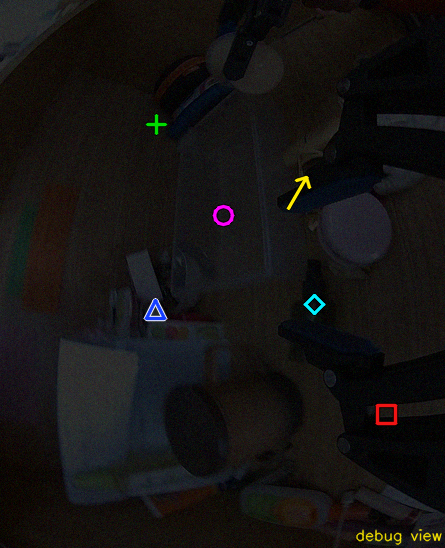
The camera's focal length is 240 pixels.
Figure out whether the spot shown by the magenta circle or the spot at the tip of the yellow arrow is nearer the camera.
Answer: The spot at the tip of the yellow arrow
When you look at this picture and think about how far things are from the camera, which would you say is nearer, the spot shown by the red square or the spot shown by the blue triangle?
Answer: The spot shown by the red square
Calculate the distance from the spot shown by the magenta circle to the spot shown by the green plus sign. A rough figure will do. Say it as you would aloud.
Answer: Three hundred nine millimetres
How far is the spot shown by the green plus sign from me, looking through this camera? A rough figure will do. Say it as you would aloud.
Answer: Four hundred sixty-one millimetres
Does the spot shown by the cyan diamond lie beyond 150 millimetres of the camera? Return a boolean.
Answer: True
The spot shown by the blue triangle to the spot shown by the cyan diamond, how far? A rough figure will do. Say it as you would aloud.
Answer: One hundred eighty-nine millimetres
